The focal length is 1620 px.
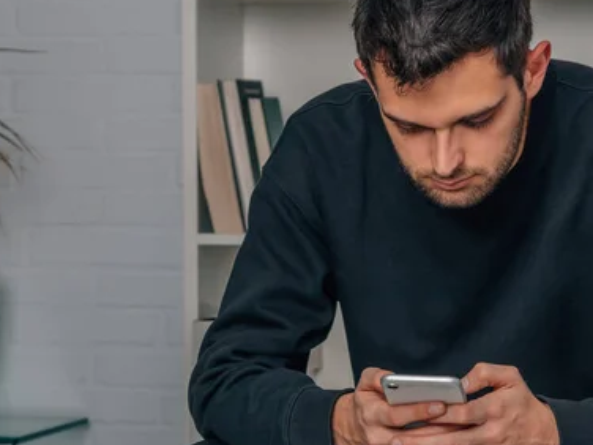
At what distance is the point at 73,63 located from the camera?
3126 millimetres

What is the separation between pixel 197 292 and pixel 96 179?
43cm

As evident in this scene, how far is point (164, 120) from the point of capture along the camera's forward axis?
3103 mm

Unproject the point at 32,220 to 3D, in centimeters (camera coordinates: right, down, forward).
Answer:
(-51, 0, 315)

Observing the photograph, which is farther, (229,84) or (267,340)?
(229,84)

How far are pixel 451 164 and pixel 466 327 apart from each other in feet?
0.88

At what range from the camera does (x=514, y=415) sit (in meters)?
1.52

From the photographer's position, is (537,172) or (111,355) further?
(111,355)

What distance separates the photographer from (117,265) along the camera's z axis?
3130 millimetres

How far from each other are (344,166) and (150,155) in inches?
50.1

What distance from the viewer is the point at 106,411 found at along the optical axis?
315cm

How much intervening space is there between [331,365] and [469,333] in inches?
46.7

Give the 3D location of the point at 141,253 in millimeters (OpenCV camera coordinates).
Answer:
(-298, 59, 3118)

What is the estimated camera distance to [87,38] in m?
3.12

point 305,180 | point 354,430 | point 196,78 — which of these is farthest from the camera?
point 196,78

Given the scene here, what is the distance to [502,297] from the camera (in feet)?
6.01

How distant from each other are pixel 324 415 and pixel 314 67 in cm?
148

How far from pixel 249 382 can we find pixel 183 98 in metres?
1.14

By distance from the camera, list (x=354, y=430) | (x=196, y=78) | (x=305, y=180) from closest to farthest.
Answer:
(x=354, y=430) → (x=305, y=180) → (x=196, y=78)

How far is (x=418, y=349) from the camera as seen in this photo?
6.07 feet

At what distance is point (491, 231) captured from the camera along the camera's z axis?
1.83 m

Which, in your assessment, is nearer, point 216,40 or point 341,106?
point 341,106

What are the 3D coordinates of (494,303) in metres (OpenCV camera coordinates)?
(0.22, 0.09, 1.84)
